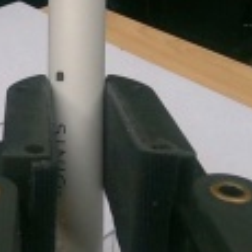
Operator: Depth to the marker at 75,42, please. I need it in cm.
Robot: 8.1cm
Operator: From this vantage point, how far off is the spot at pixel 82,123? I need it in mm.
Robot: 87mm
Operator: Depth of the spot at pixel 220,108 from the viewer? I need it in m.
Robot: 0.479m
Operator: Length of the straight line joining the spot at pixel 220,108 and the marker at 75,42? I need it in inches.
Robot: 16.1in
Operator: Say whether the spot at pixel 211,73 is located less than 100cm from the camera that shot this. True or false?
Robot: True
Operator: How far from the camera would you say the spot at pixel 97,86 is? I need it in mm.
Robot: 86mm
